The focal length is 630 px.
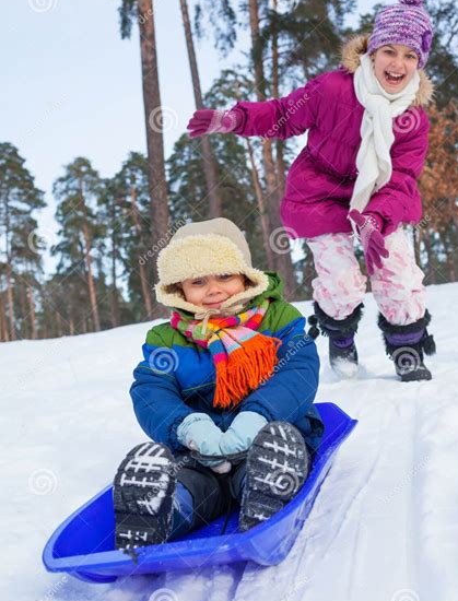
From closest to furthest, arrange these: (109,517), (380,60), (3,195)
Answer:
(109,517)
(380,60)
(3,195)

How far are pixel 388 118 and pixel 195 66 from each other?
27.5 feet

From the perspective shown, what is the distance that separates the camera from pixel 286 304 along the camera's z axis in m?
2.24

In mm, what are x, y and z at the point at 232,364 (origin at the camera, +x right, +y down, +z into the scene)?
(10, 204, 2007)

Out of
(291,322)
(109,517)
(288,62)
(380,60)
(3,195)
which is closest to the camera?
(109,517)

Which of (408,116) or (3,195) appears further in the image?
(3,195)

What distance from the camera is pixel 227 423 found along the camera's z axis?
6.70 ft

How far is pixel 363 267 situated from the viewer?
60.6 feet

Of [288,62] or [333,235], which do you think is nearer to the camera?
[333,235]

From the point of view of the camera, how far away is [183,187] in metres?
19.3

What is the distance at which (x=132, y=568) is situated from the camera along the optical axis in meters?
1.40

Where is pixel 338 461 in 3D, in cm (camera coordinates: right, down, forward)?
(39, 57, 223)

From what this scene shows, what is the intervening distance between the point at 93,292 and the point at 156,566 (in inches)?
881

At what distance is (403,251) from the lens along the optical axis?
10.6 ft

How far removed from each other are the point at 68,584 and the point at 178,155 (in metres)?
19.0

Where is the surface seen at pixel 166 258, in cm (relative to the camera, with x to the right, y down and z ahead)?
(-22, -15, 225)

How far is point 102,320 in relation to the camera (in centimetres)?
3061

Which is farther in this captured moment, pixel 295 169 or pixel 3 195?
pixel 3 195

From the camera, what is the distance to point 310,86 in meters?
3.21

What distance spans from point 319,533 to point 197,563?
41cm

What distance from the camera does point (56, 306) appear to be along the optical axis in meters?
30.2

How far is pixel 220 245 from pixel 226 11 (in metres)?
9.92

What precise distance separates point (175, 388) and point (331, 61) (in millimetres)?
10279
